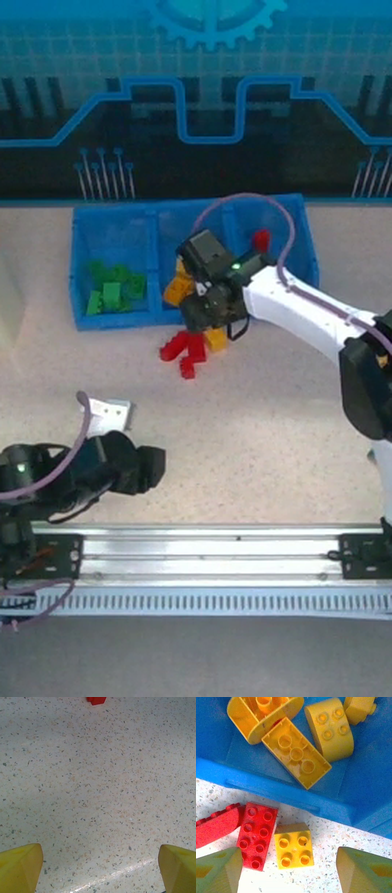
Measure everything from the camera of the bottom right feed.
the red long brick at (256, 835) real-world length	2.5 inches
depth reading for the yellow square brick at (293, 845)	5.5 inches
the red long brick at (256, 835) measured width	1.2 inches
